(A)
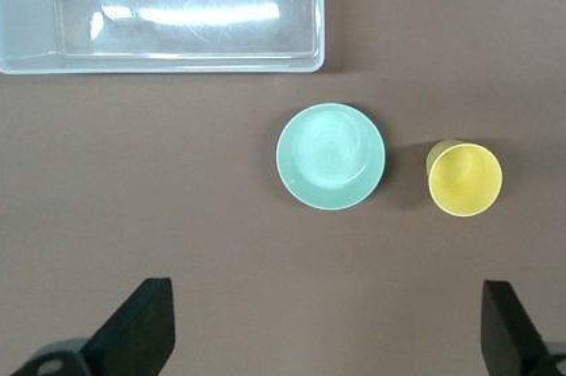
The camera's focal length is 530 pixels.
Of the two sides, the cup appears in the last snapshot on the right.
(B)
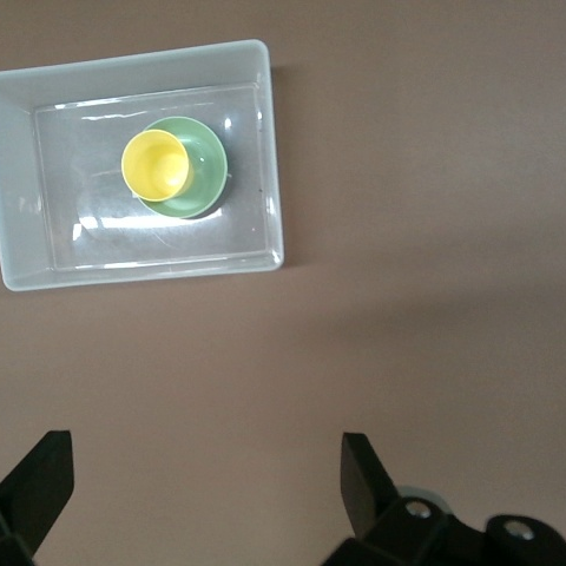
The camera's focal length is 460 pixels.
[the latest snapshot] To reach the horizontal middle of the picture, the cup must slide right.
